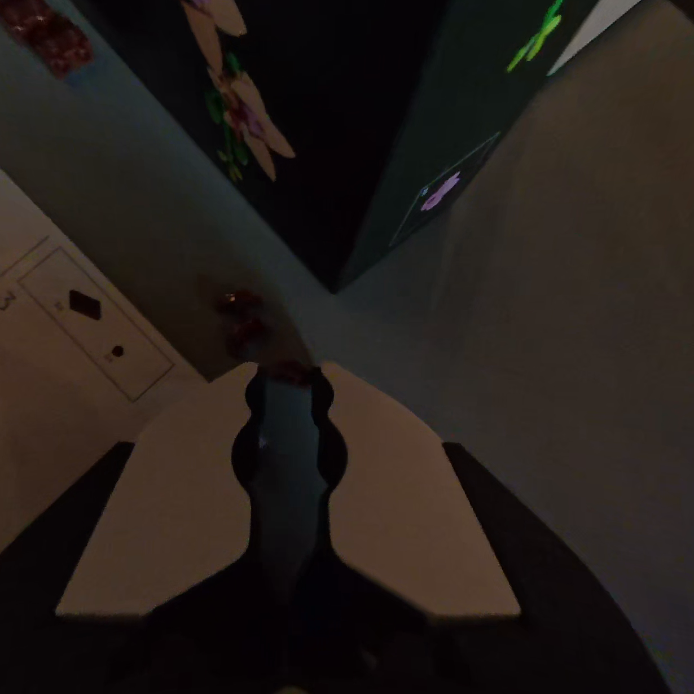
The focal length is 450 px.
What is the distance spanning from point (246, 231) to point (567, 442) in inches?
5.07

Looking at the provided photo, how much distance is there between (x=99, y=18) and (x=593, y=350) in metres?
0.201

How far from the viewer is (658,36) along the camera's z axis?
0.215 meters

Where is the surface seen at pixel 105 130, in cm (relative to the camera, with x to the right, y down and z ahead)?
(-8.5, -7.3, 15.8)

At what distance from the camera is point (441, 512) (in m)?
0.078

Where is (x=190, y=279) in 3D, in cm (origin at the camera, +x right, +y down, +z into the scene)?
(-5.3, -2.1, 14.9)

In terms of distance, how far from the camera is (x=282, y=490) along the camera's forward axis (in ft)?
0.443

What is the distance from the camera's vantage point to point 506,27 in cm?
8.4

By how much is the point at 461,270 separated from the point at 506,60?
7.8cm

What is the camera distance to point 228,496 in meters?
0.076

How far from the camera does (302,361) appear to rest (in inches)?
5.84

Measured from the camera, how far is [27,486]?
0.395 feet

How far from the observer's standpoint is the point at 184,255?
15.1cm

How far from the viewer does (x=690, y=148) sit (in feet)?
0.662

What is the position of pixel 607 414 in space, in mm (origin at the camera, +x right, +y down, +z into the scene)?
(86, 25, 163)
